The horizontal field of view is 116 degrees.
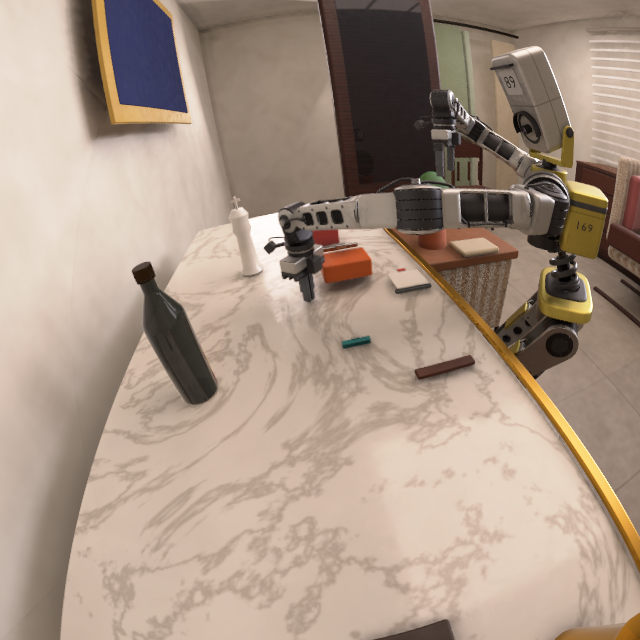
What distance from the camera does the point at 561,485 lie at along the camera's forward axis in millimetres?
321

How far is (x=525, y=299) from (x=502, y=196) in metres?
2.055

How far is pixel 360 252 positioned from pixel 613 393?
69.59 inches

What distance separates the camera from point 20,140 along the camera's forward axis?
48.6cm

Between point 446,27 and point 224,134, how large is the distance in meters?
3.310

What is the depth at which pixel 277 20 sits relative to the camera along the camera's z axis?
2.794 m

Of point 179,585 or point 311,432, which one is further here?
point 311,432

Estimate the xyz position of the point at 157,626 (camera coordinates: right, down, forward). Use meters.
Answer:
(-0.211, 0.397, 0.232)

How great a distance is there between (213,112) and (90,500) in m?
4.432

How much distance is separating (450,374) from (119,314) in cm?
111.2

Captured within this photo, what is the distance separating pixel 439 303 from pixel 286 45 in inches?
168.99

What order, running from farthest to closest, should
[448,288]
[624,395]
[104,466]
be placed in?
[624,395] → [448,288] → [104,466]

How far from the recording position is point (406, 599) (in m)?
0.258

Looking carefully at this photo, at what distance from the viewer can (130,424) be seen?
53.4 centimetres

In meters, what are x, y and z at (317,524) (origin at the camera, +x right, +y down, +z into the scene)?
(-0.003, 0.271, 0.360)

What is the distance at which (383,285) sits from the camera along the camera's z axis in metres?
0.827

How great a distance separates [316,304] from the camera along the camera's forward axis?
79.4 cm

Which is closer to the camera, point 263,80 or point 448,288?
point 448,288

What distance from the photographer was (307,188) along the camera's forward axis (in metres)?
4.253

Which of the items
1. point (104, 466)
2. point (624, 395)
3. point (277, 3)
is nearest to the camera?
point (104, 466)

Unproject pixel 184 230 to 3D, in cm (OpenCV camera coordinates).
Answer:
(-91.6, -60.5, 195.2)

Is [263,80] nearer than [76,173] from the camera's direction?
No

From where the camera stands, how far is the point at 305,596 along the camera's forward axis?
10.96 inches
